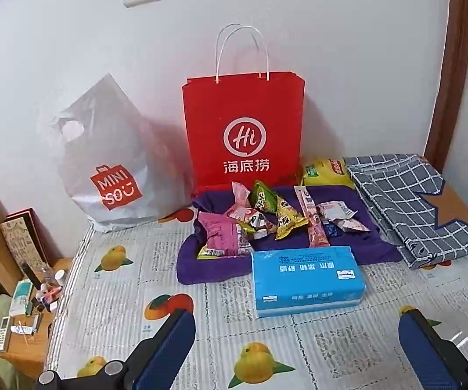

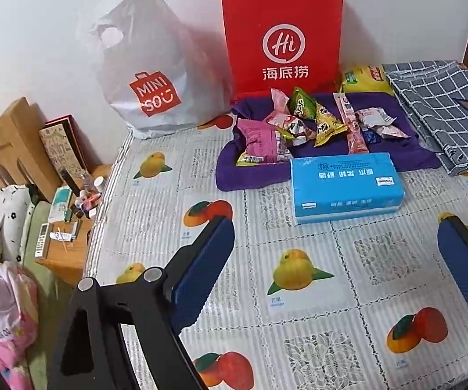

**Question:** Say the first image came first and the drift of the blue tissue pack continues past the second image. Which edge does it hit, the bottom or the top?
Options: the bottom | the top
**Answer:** the top

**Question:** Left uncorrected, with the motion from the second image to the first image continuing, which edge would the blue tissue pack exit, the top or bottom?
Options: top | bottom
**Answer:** bottom

